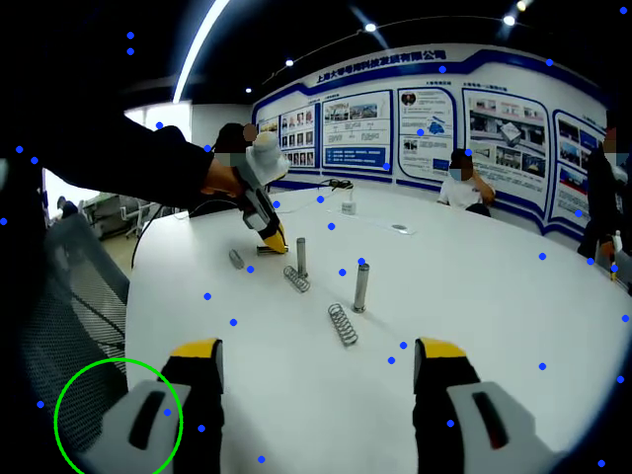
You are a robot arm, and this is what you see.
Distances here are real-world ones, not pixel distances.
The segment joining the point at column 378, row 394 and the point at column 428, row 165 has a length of 225.1 cm.
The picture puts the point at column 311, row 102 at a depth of 274.5 cm.
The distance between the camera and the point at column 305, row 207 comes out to 69.8 cm.
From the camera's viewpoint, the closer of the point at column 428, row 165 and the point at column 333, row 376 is the point at column 333, row 376.
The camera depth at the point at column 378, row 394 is 12.7 cm.
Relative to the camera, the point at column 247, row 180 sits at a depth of 27.7 cm.
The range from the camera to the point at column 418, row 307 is 22.6 cm.
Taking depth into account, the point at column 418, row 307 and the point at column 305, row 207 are 54.0 cm apart.
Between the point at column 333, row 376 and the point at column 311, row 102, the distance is 351.7 cm.
